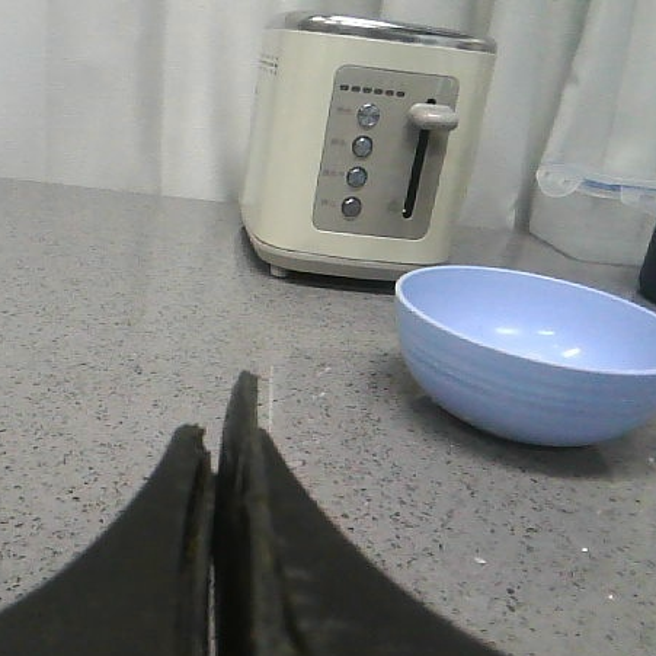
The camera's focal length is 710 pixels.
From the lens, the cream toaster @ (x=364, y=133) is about 475 millimetres away.
